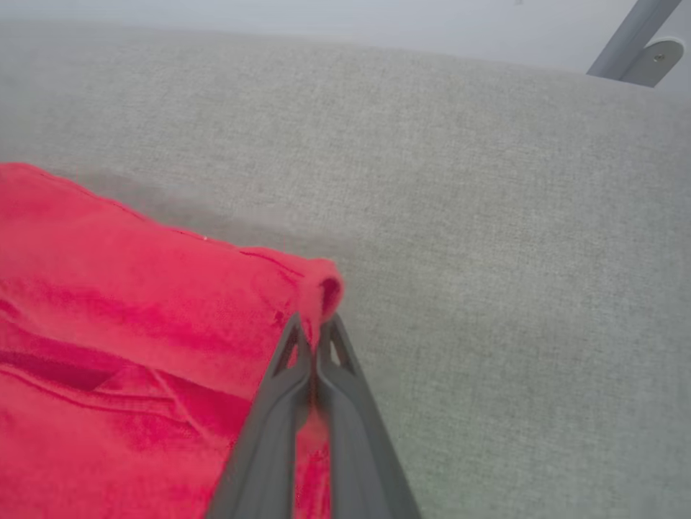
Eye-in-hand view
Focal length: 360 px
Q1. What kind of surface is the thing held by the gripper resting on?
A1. A grey, fabric-like surface

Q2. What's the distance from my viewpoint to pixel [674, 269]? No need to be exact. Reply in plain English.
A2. Maybe 22cm.

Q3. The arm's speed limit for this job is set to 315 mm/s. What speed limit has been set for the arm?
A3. 315 mm/s

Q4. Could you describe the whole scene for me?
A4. A soft, bright red-pink cloth lies in folds on the left side of a plain grey textured surface. Two dark grey gripper fingers reach in from the bottom and pinch a corner of it. Along the top there is a pale background, with a grey metal-looking bar and bracket at the upper right.

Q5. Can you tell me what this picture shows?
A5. A gripper is pinching a fold of bright red-pink cloth over a grey fabric-like surface.

